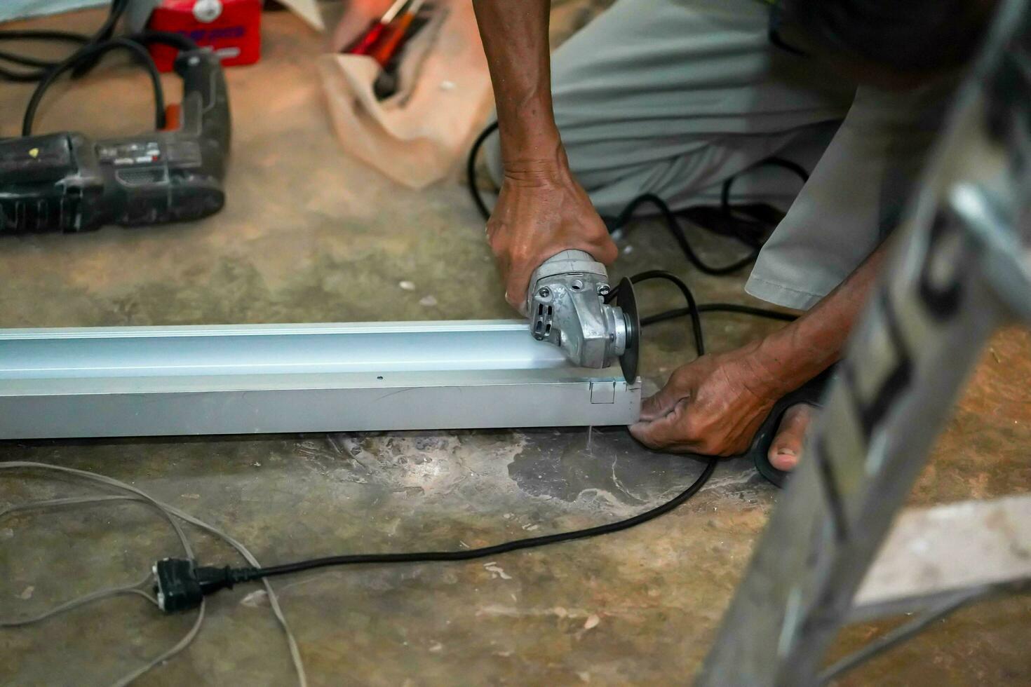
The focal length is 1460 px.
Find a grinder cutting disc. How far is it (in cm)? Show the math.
Location: (632, 329)
Endpoints: (626, 277), (632, 383)
Size in the image = √((632 - 626)² + (383 - 277)²) = 106 px
Actual size ≈ 10.3 cm
Depth = focal length × actual size / size in the image = 1460 × 10.3 / 106 = 141.9 cm
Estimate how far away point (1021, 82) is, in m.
0.838
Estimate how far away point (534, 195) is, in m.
1.504
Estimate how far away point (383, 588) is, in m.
1.368
